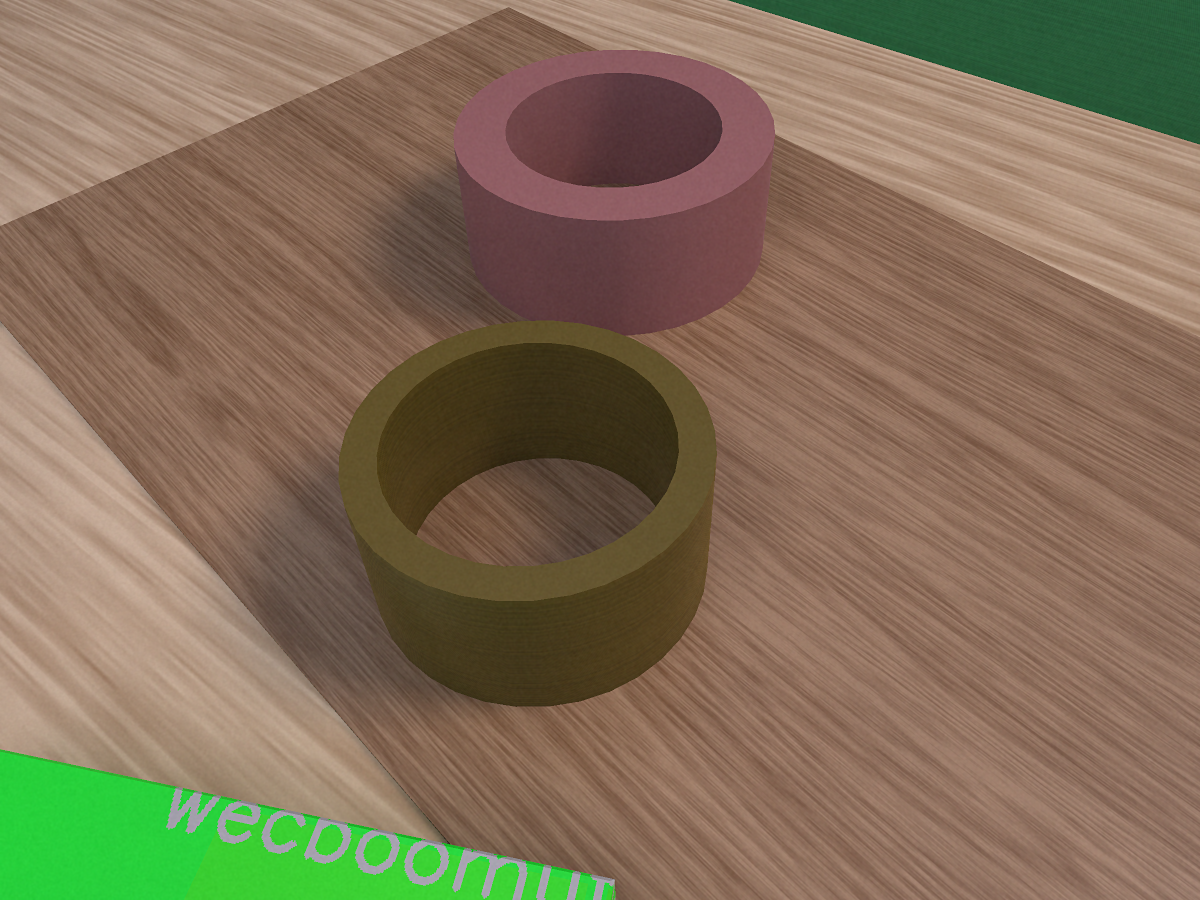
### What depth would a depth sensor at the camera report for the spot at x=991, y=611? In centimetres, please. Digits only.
27.8

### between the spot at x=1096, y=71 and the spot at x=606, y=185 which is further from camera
spot at x=1096, y=71

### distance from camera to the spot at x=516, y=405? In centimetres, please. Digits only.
30.1

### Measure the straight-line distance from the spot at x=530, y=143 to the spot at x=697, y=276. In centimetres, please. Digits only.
9.2

